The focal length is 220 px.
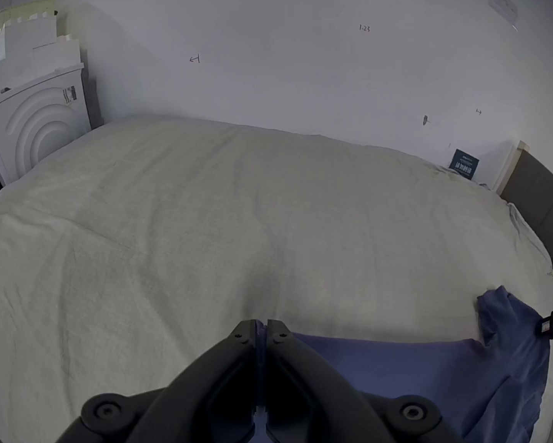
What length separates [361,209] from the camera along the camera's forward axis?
43.7 cm

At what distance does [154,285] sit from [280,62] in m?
0.836

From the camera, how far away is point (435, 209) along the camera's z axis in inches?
19.37

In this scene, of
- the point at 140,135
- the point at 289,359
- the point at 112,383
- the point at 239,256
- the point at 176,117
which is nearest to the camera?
the point at 289,359

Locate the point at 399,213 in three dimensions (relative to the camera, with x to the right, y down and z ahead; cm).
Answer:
(28.0, -1.9, 44.8)

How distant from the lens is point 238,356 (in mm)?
75

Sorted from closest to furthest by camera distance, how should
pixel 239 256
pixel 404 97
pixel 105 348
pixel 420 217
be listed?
pixel 105 348 < pixel 239 256 < pixel 420 217 < pixel 404 97

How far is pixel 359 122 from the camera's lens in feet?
2.615

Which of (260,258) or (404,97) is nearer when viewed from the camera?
(260,258)

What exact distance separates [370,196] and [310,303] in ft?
1.073

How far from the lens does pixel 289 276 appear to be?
0.293 metres

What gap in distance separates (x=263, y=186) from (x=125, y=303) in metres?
0.337

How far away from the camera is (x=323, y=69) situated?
686 millimetres

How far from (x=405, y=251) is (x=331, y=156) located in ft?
1.256

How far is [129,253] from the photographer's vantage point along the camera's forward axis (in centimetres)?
27.6

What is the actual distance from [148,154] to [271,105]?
52.2 centimetres

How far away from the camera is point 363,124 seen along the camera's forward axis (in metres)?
0.799

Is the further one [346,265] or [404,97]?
[404,97]

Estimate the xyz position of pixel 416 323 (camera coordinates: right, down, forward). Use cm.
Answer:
(20.7, 14.5, 25.4)

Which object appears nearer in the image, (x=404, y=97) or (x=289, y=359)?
(x=289, y=359)

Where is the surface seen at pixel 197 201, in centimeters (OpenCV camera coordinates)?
(-14.7, -3.9, 38.8)

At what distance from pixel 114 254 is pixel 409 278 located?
0.473 meters

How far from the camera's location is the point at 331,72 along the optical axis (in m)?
0.690
